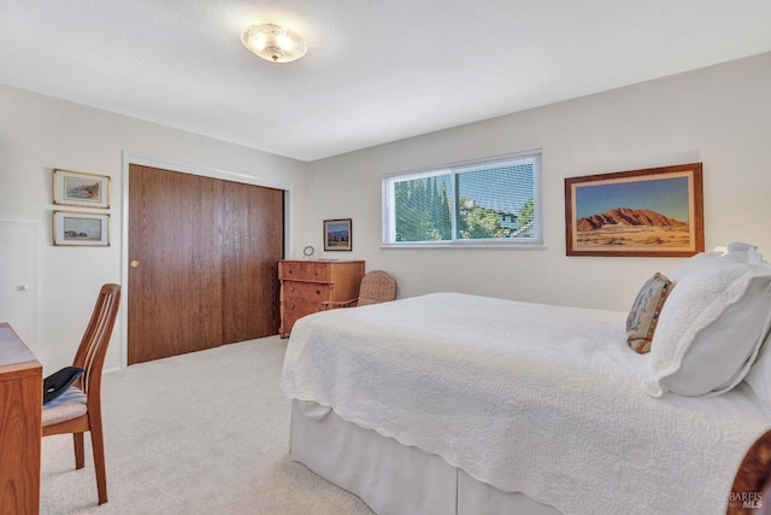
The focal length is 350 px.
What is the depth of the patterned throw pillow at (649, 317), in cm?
139.6
